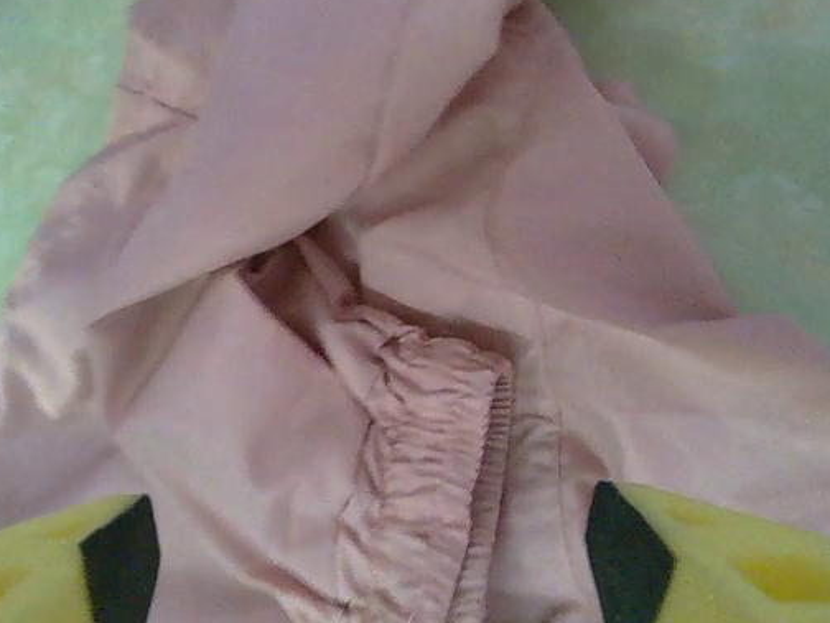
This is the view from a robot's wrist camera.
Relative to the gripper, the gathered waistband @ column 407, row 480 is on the right.
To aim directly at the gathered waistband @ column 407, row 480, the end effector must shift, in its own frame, down.
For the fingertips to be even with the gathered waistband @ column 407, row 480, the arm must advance 8.6 centimetres.
